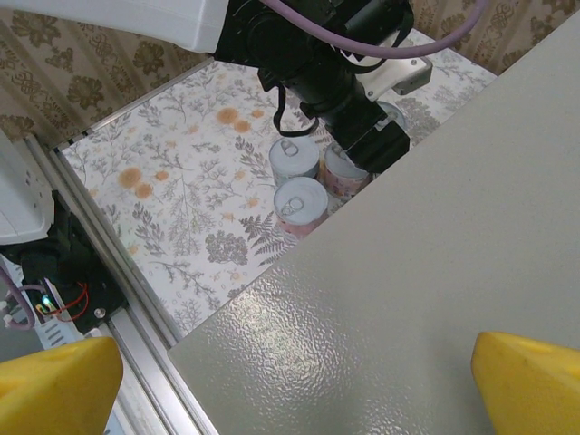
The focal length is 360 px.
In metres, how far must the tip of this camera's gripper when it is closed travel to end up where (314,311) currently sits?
0.034

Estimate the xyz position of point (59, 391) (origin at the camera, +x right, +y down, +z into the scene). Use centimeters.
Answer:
(-4.7, 3.5, 7.1)

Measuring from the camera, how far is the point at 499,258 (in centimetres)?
13.1

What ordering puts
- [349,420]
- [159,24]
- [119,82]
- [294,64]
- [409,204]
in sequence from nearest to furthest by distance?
[349,420] < [409,204] < [159,24] < [294,64] < [119,82]

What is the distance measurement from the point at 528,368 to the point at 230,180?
1.765 ft

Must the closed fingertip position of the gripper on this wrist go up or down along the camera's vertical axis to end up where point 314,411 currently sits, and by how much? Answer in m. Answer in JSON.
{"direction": "down", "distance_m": 0.026}

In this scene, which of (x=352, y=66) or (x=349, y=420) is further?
(x=352, y=66)

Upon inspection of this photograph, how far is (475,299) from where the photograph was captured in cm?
12.5

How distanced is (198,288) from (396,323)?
41.6cm

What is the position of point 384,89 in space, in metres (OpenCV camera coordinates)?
(0.098, -0.136, 0.376)

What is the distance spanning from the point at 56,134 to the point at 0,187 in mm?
448

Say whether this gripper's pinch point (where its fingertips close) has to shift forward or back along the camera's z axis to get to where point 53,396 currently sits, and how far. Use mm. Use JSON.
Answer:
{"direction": "back", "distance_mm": 24}

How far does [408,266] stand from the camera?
0.132m

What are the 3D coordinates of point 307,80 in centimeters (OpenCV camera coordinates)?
(1.3, -12.3, 31.6)

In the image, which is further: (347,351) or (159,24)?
(159,24)

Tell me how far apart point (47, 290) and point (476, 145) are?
0.560 m

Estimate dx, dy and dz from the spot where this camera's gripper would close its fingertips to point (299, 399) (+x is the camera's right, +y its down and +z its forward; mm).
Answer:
(1, 23, 20)

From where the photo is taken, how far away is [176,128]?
64.4 cm

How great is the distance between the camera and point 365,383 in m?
0.114

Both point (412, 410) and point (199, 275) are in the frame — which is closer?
point (412, 410)

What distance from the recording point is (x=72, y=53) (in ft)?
2.023

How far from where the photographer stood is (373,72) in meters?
0.376

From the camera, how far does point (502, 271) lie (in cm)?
12.9

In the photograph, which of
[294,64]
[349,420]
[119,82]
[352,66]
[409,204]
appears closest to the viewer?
[349,420]

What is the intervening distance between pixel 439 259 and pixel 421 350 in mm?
34

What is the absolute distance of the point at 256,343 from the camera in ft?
0.402

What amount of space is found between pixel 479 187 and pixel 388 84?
26.2 centimetres
